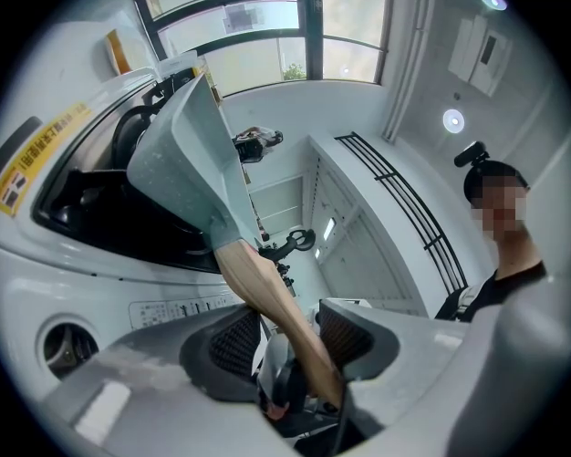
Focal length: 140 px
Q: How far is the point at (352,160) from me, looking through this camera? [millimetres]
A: 2493 millimetres
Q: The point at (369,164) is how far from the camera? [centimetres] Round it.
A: 254 centimetres
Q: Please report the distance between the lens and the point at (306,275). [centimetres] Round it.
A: 626 centimetres
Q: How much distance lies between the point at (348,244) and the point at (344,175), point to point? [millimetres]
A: 1840 millimetres
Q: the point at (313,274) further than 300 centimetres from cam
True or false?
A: True
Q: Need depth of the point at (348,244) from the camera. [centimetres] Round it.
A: 342 centimetres
